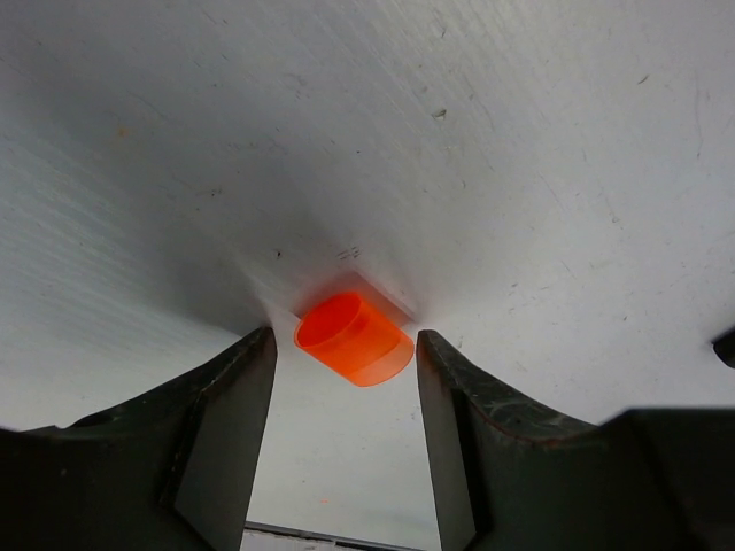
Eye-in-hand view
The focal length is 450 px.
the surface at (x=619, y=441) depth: 3.4 cm
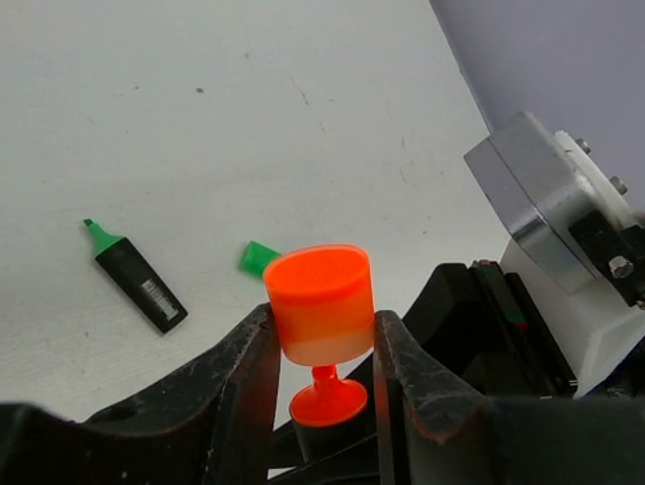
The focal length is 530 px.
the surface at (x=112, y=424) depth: 6.8 cm
